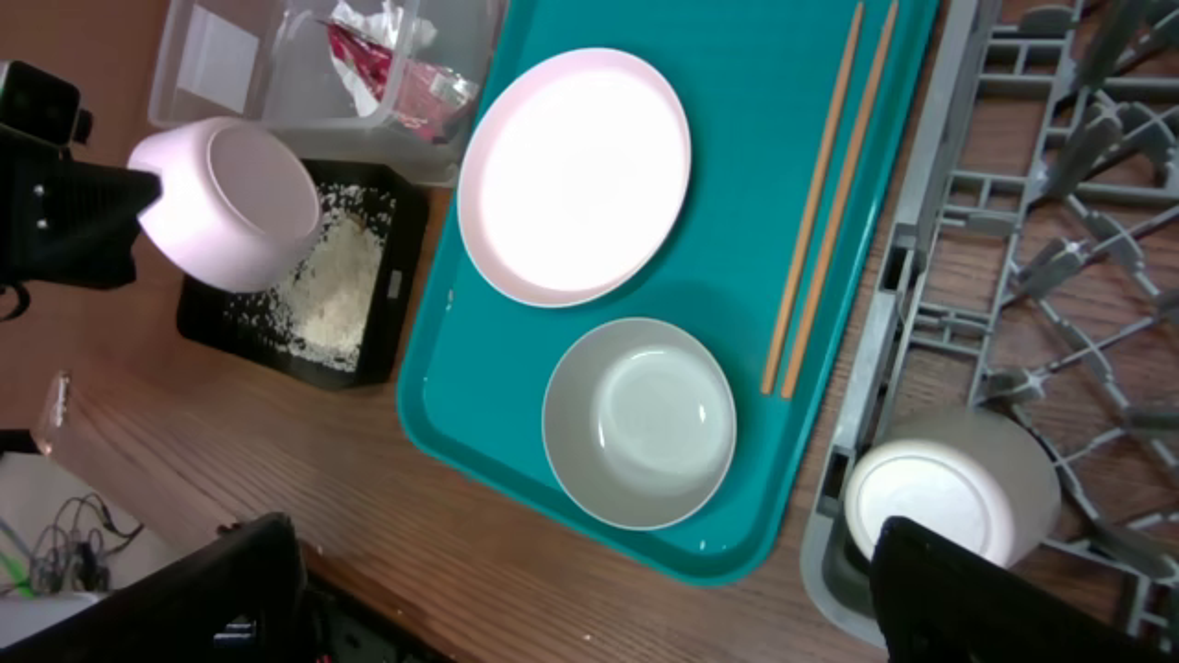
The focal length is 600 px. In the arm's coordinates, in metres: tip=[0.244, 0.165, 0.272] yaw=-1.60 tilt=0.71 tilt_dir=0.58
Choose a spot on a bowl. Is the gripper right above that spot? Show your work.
Bowl: at (640, 411)
Going straight down, the gripper lands at: (799, 452)
Offset right in the picture ≈ -0.099 m
Offset up in the picture ≈ 0.023 m
Picture right, in the arm's axes = (cos(yaw), sin(yaw)) = (cos(-1.60), sin(-1.60)) = (-0.029, -1.000)
Picture up, in the arm's axes = (-sin(yaw), cos(yaw)) = (1.000, -0.029)
Move = offset right * picture right + offset up * picture up = -0.099 * (-0.029, -1.000) + 0.023 * (1.000, -0.029) = (0.026, 0.098) m
New position = tip + move = (0.244, 0.165) + (0.026, 0.098) = (0.270, 0.263) m
Length of the move = sqrt(0.026^2 + 0.098^2) = 0.101 m
Lined up (within 0.02 m)? 0.101 >= 0.02, so no
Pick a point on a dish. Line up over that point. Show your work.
Dish: at (579, 153)
Going straight down, the gripper lands at: (799, 452)
Offset right in the picture ≈ -0.144 m
Offset up in the picture ≈ 0.207 m
Picture right, in the arm's axes = (cos(yaw), sin(yaw)) = (cos(-1.60), sin(-1.60)) = (-0.029, -1.000)
Picture up, in the arm's axes = (-sin(yaw), cos(yaw)) = (1.000, -0.029)
Move = offset right * picture right + offset up * picture up = -0.144 * (-0.029, -1.000) + 0.207 * (1.000, -0.029) = (0.211, 0.138) m
New position = tip + move = (0.244, 0.165) + (0.211, 0.138) = (0.455, 0.303) m
Length of the move = sqrt(0.211^2 + 0.138^2) = 0.252 m
Lined up before moving (within 0.02 m)? 0.252 >= 0.02, so no
